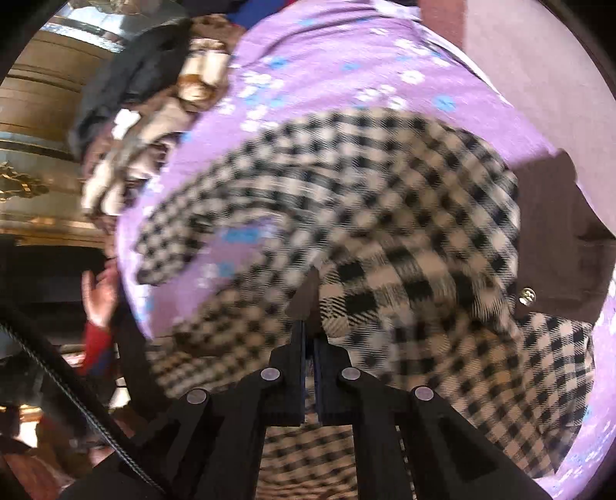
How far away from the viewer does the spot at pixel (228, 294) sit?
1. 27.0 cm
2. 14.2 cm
1
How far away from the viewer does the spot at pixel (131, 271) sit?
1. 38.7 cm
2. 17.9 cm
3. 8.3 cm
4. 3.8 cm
1
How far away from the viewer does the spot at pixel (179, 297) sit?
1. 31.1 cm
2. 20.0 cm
1
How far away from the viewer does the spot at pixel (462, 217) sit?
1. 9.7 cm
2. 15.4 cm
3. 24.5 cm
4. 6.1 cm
2
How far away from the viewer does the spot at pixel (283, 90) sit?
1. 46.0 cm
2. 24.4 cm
2
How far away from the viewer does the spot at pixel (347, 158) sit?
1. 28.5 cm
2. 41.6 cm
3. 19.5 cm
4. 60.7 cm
3
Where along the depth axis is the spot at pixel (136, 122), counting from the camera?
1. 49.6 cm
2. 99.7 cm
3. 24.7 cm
3
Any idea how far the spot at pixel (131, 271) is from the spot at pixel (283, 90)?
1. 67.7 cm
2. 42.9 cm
2
